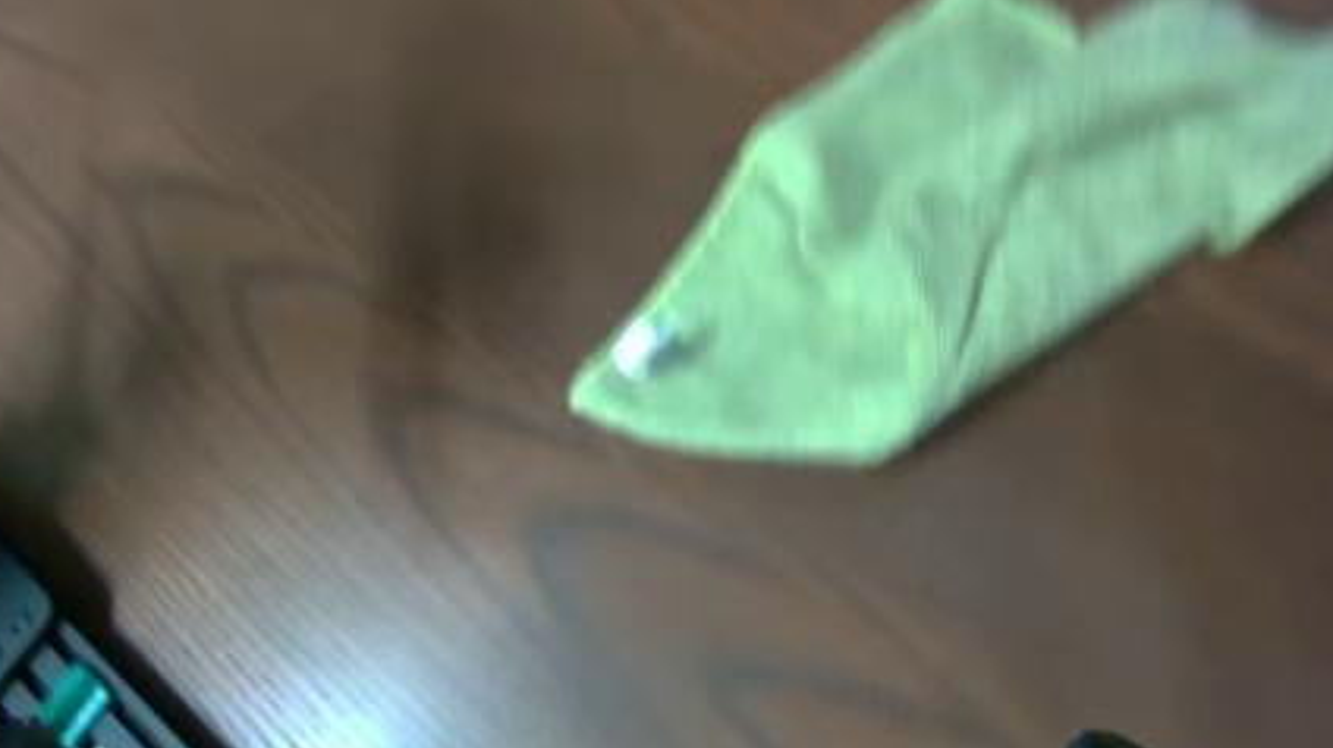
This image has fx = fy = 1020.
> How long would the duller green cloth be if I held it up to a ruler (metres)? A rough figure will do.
0.32 m
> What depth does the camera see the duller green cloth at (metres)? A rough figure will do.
0.39 m
